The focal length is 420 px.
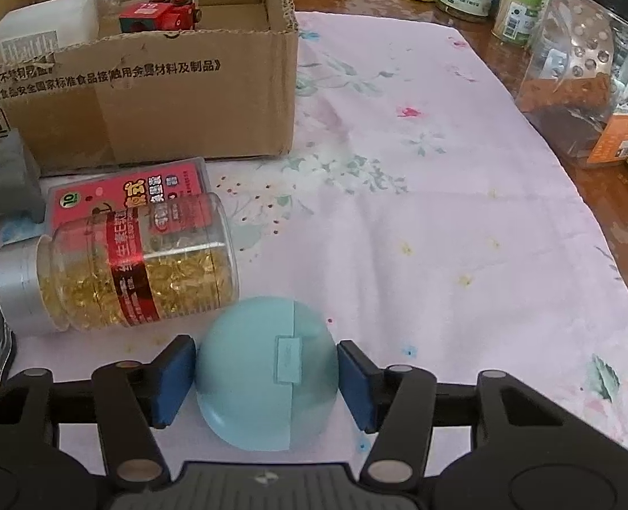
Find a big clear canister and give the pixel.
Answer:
[588,69]

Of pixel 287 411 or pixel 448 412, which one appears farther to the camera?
pixel 287 411

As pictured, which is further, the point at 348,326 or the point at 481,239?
the point at 481,239

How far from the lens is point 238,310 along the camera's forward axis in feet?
0.46

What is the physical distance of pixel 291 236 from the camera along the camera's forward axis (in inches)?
7.94

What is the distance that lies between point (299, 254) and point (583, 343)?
6.07 inches

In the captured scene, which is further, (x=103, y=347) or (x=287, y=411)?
(x=103, y=347)

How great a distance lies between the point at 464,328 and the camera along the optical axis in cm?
18.2

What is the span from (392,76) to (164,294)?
0.851ft

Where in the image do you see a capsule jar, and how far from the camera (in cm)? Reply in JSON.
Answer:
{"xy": [132, 269], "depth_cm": 13.5}

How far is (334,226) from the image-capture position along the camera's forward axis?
0.686ft

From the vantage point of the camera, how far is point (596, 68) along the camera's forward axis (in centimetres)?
25.4

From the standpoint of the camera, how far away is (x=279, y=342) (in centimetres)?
12.8

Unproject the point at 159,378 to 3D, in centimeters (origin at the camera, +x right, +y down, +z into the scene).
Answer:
(-3.7, 3.1, 9.6)

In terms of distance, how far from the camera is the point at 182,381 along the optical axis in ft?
0.38

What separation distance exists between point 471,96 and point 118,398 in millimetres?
330

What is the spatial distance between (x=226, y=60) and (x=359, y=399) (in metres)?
0.15

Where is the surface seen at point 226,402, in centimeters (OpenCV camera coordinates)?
(-2.5, 4.4, 12.0)

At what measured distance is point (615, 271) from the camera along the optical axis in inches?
8.55

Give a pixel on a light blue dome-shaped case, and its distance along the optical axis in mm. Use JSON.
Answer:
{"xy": [266, 369], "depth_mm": 123}
